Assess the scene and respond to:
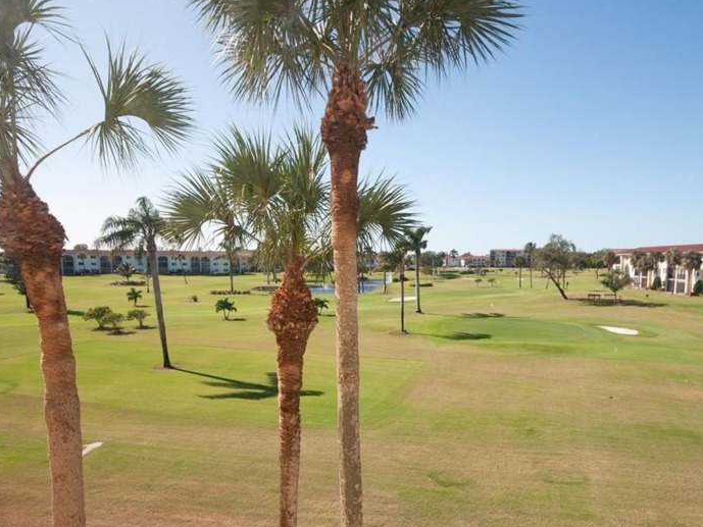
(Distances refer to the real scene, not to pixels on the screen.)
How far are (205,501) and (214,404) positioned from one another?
7.09 metres

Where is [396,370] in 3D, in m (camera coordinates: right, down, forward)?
(2.19, 5.34, 22.02)

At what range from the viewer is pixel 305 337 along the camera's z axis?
5988 millimetres

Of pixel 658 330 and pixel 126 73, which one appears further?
pixel 658 330

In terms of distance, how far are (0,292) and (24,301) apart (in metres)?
20.4

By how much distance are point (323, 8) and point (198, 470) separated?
32.7ft

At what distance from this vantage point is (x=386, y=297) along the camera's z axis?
70.6 meters

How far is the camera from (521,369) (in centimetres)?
2240

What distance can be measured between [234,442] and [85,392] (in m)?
8.18

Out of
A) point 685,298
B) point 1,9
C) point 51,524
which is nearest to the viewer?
point 1,9

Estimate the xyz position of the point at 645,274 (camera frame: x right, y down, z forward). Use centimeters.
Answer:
(5291, 202, 8238)

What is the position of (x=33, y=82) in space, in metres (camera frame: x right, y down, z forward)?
(-4.04, -2.30, 5.33)

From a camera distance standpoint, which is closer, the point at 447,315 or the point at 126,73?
the point at 126,73

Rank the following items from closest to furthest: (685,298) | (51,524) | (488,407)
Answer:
1. (51,524)
2. (488,407)
3. (685,298)

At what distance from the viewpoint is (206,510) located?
339 inches

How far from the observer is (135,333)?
3381cm

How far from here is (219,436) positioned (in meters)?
12.4

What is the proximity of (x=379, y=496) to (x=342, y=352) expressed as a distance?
5.74 m

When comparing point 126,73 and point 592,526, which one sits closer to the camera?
point 126,73

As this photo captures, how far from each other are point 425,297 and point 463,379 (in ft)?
166

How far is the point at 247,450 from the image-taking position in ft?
37.8

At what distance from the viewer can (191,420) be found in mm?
13743

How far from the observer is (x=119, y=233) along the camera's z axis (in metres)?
22.8
